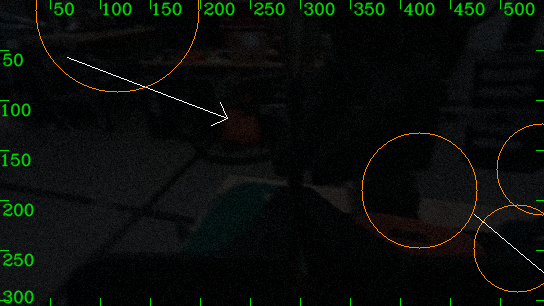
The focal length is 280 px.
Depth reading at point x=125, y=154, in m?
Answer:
About 2.66 meters.
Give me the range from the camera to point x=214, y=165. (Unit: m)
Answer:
Point x=214, y=165 sits about 2.45 meters away.
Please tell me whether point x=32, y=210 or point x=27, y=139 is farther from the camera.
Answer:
Point x=27, y=139, by depth.
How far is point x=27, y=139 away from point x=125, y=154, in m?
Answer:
roughly 1.36 meters
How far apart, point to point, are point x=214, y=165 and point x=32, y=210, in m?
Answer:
Estimated: 1.36 meters.
